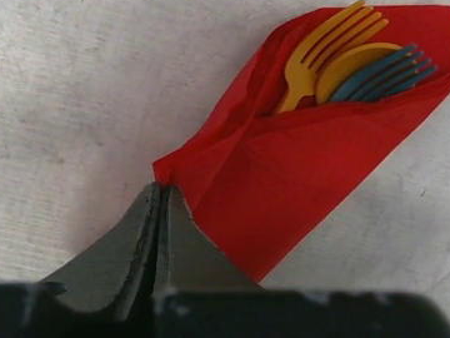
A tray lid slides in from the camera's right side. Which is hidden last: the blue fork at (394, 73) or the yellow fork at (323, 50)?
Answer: the yellow fork
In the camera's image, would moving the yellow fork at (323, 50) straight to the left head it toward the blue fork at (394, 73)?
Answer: no
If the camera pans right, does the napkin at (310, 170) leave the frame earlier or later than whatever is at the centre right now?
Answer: later
